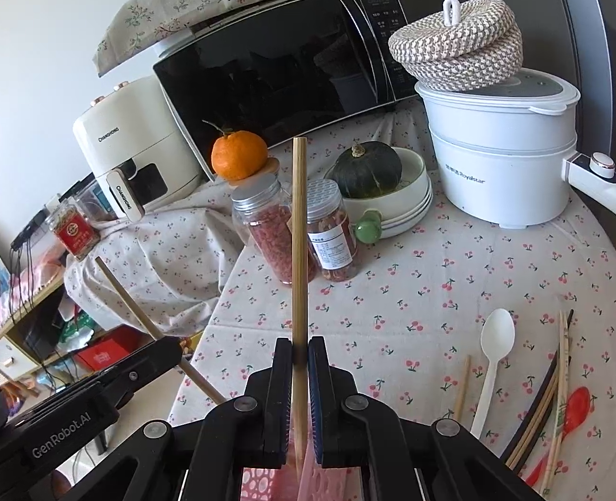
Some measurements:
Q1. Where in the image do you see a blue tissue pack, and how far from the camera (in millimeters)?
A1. no blue tissue pack visible

Q2. How far from the camera would you say the air fryer seen at x=128, y=146 is?
A2. 484mm

Q3. At what distance from the camera does the microwave seen at x=281, y=65 appear?
A3. 426mm

Q4. Looking at this photo, what's the depth of the spot at x=469, y=90?
A4. 260mm

Q5. Where in the image do you see a green squash, and how far from the camera (in millimeters)?
A5. x=367, y=170, 368mm

Q6. Is it the spot at x=400, y=363 or the orange seen at x=239, y=156 that's farther from the camera?
A6. the orange seen at x=239, y=156

